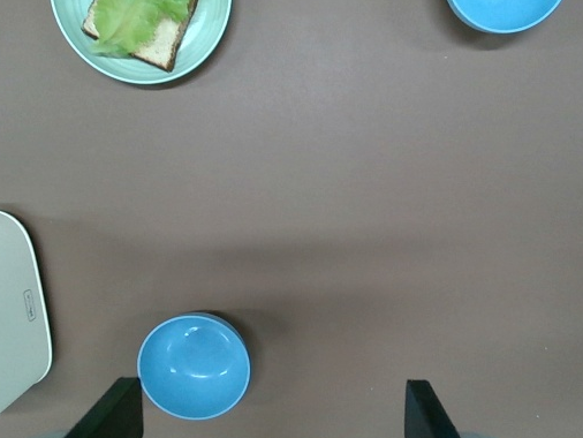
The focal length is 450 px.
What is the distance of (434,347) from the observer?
0.586 metres

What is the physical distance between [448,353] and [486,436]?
14.0 cm

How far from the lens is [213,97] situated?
0.535 metres

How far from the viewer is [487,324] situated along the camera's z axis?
22.76 inches

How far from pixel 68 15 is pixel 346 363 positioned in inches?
21.13

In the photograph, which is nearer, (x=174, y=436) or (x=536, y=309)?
(x=536, y=309)

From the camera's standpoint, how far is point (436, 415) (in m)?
0.122

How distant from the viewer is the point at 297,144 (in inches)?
21.36

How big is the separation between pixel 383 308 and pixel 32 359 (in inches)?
17.26

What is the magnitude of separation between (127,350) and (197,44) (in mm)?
401

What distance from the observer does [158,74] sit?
51.6cm

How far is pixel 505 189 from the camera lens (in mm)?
545

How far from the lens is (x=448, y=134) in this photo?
1.756 ft

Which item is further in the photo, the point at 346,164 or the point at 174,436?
the point at 174,436

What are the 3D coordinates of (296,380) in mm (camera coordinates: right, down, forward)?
(7, 218, 600)

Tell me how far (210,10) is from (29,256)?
1.204ft

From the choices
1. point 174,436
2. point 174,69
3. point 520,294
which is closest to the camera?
point 174,69

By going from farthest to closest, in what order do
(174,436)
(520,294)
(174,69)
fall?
1. (174,436)
2. (520,294)
3. (174,69)

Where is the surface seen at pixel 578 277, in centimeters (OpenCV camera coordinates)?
(37.3, 7.5, 56.3)

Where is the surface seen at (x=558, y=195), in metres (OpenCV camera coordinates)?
(0.333, -0.030, 0.545)

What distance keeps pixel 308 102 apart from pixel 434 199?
197mm

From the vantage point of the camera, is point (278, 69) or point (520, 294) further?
point (520, 294)

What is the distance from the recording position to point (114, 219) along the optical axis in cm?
56.5
